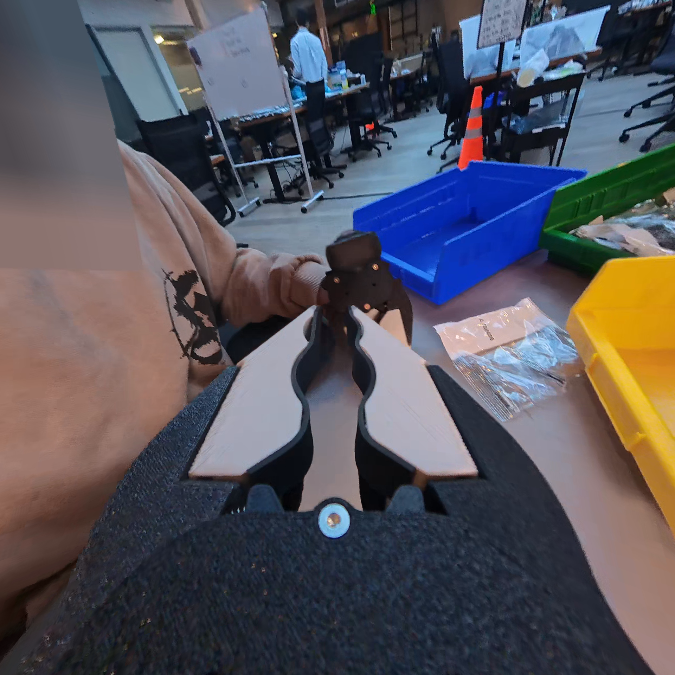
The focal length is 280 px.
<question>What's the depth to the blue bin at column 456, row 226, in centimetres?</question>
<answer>approx. 58.9 centimetres</answer>
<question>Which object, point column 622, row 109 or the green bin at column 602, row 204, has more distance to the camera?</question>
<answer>point column 622, row 109</answer>
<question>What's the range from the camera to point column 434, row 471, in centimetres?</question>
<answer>approx. 6.4 centimetres</answer>
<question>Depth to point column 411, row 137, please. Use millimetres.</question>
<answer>approx. 4709 millimetres</answer>
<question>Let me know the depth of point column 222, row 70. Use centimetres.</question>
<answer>approx. 255.3 centimetres</answer>
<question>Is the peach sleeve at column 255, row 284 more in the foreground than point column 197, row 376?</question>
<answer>no</answer>
